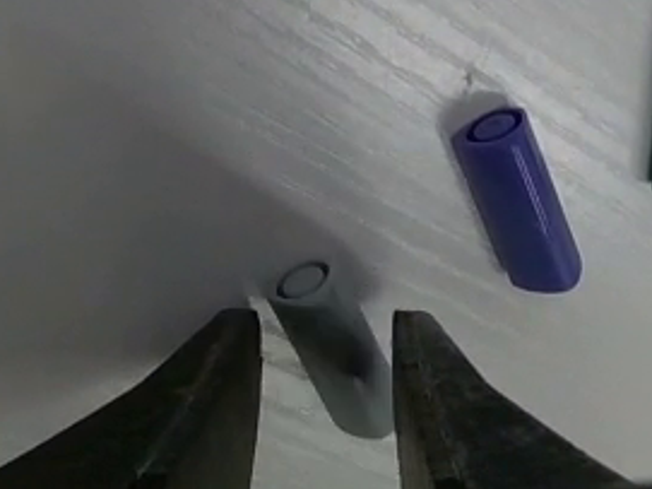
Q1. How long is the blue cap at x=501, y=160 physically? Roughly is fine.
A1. 0.03 m

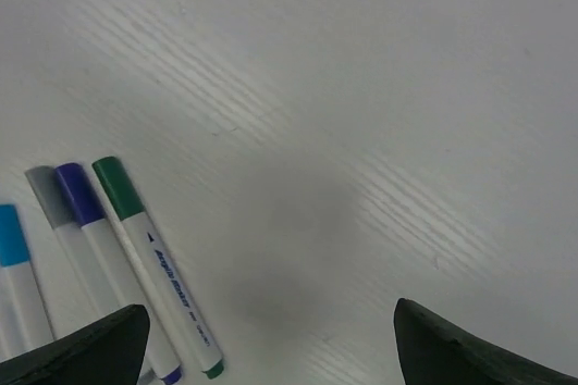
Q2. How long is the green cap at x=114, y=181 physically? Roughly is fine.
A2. 0.03 m

